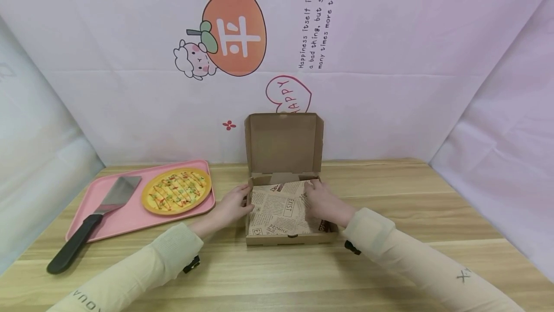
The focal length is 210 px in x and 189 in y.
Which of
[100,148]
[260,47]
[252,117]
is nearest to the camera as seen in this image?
[260,47]

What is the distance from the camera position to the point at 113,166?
2.096ft

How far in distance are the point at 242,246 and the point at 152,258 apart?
18.0 centimetres

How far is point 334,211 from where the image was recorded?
1.169ft

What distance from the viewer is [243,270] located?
0.384m

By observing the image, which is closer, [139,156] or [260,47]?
[260,47]

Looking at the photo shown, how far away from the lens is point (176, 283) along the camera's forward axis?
0.366 m

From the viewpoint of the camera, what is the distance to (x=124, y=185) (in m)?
0.695

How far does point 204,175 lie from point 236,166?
10.2cm

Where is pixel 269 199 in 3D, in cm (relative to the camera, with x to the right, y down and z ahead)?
(-0.6, 12.3, 51.6)

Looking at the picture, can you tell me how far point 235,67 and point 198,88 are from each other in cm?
10.3

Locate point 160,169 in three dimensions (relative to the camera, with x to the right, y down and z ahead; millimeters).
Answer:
(-322, 44, 597)

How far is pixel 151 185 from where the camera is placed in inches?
21.43

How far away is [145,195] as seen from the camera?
519 millimetres

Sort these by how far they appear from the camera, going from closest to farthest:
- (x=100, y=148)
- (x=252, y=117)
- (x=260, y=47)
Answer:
(x=260, y=47) < (x=252, y=117) < (x=100, y=148)

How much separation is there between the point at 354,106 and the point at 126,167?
2.308ft

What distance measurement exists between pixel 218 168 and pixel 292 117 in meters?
0.276

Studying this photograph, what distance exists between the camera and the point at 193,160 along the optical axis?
635 mm

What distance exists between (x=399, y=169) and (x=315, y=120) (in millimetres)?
311

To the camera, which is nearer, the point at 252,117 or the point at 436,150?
the point at 252,117

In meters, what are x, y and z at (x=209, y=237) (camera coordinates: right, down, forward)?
(-0.133, 0.193, 0.436)

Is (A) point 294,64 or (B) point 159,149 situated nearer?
(A) point 294,64

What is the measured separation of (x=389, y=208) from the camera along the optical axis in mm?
502
